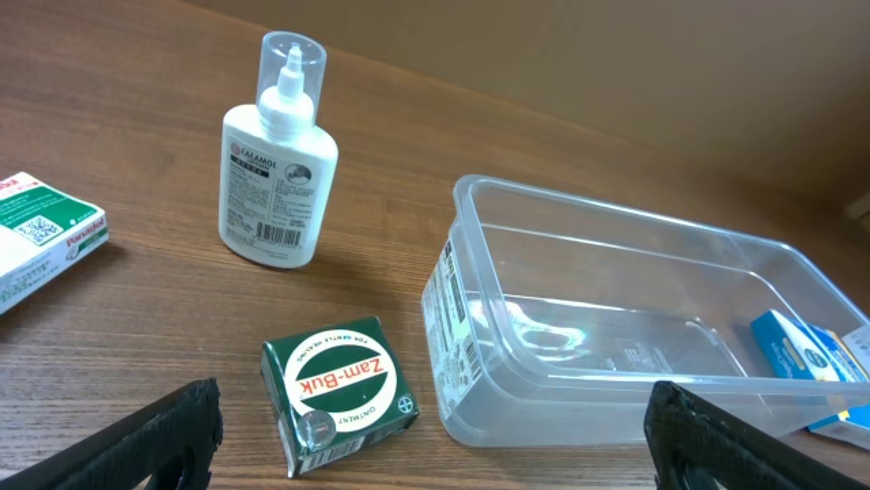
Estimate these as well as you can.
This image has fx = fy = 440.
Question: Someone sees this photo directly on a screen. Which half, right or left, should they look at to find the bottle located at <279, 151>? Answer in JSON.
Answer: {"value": "left"}

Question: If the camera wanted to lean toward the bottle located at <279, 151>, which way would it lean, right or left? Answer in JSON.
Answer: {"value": "left"}

